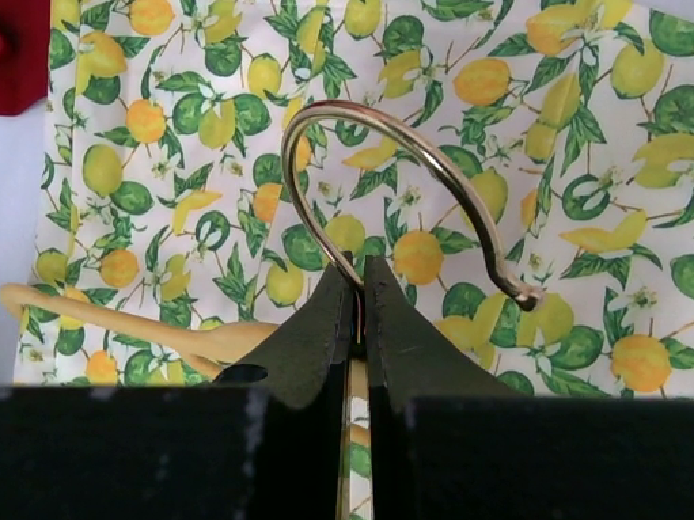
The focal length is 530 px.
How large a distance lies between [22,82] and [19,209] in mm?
83

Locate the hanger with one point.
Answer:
(125,322)

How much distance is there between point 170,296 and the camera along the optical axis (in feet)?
0.929

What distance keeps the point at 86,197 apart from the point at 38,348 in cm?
9.9

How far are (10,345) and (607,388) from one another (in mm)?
344

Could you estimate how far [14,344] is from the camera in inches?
13.14

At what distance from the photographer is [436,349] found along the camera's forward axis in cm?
8.8

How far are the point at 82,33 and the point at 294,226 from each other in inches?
6.26

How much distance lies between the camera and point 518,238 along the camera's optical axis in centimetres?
25.1

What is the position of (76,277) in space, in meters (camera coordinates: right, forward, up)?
(-0.150, 0.296, -0.009)

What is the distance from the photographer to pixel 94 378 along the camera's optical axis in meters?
0.301

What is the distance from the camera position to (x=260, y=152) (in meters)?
0.276

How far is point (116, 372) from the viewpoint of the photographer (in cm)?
29.9

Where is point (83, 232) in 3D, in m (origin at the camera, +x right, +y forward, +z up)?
(-0.146, 0.293, 0.016)

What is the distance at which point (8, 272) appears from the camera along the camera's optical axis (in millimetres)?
341
